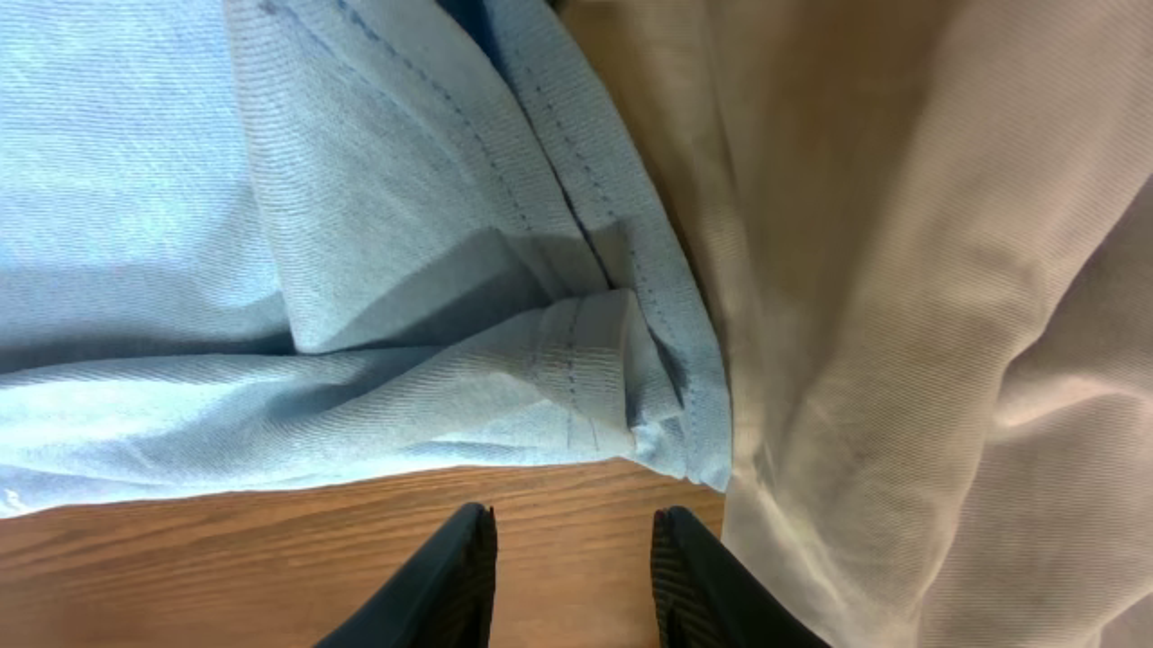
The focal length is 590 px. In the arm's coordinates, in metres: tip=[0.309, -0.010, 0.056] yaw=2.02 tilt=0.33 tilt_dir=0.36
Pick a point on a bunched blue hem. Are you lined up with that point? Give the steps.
Bunched blue hem: pixel (595, 360)
Going straight down, the gripper lands at: (575, 412)
Error right in the image ≈ 0.004 m
Error up in the image ≈ 0.013 m
Image right, in the arm's axes = (cos(yaw), sin(yaw)) = (cos(2.02), sin(2.02)) = (-0.434, 0.901)
Image up, in the arm's axes = (-sin(yaw), cos(yaw)) = (-0.901, -0.434)
Move = error right × image right + error up × image up = 0.004 × (-0.434, 0.901) + 0.013 × (-0.901, -0.434) = (-0.013, -0.002) m
Goal = tip + move = (0.309, -0.010) + (-0.013, -0.002) = (0.296, -0.012) m
Distance to move = √((-0.013)² + (-0.002)²) = 0.013 m
Lined up (within 0.02 m)? 0.013 < 0.02, so yes
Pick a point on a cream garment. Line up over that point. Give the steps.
Cream garment: pixel (901, 270)
Going straight down, the gripper lands at: (575, 412)
Error right in the image ≈ 0.043 m
Error up in the image ≈ 0.041 m
Image right, in the arm's axes = (cos(yaw), sin(yaw)) = (cos(2.02), sin(2.02)) = (-0.434, 0.901)
Image up, in the arm's axes = (-sin(yaw), cos(yaw)) = (-0.901, -0.434)
Move = error right × image right + error up × image up = 0.043 × (-0.434, 0.901) + 0.041 × (-0.901, -0.434) = (-0.056, 0.021) m
Goal = tip + move = (0.309, -0.010) + (-0.056, 0.021) = (0.253, 0.011) m
Distance to move = √((-0.056)² + 0.021²) = 0.060 m
Lined up already (within 0.02 m)? 0.060 ≥ 0.02, so no
